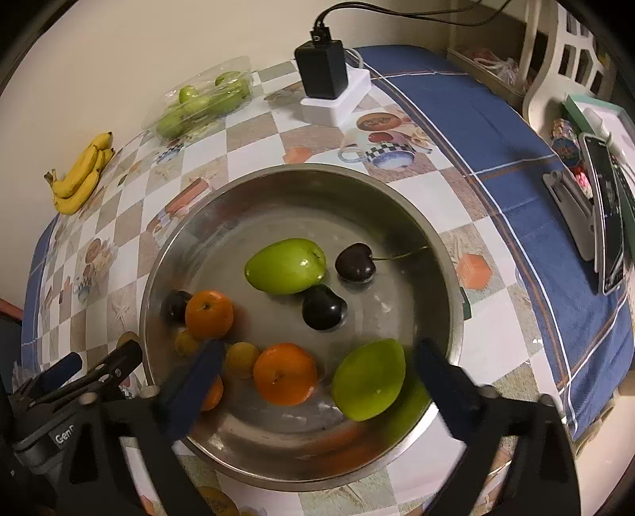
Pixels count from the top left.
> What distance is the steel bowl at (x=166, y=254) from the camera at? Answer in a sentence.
The steel bowl at (x=166, y=254) has a depth from the camera of 18.0 cm.
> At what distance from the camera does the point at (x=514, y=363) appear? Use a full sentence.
The camera's distance to the point at (x=514, y=363) comes out to 12.9 cm.
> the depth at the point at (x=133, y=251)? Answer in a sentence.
Along the camera's viewing axis, the point at (x=133, y=251) is 23.2 cm out.
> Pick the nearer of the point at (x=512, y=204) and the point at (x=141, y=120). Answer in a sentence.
In this photo, of the point at (x=512, y=204) and the point at (x=141, y=120), the one closer to the camera is the point at (x=512, y=204).
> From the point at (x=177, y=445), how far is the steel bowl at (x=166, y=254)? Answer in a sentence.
Measured point to point, the point at (x=177, y=445) and the steel bowl at (x=166, y=254) are 17.1 cm apart.
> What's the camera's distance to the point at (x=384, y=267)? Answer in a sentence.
The image puts the point at (x=384, y=267) at a depth of 17.2 cm.
